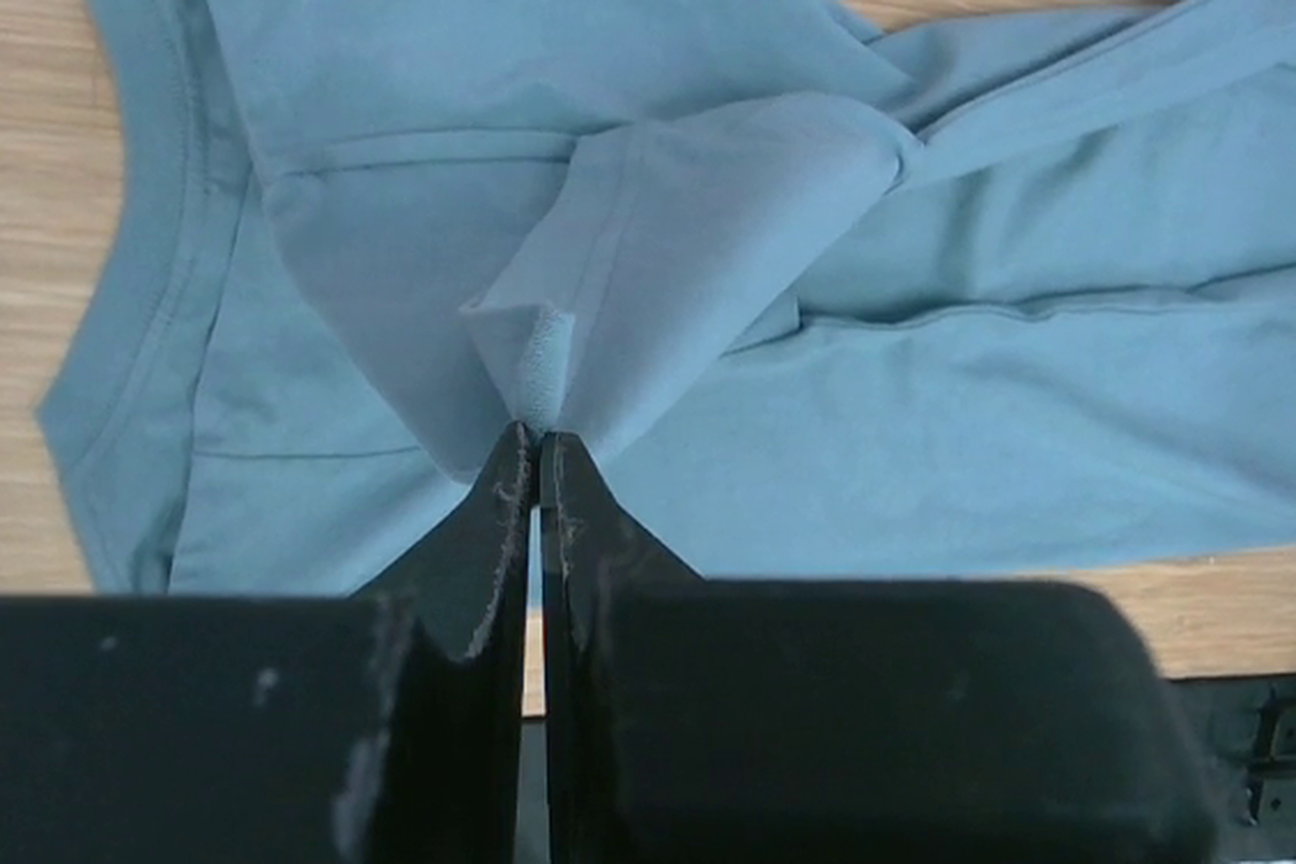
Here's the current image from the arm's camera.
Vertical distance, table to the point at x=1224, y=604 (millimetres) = 0
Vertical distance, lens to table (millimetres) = 338
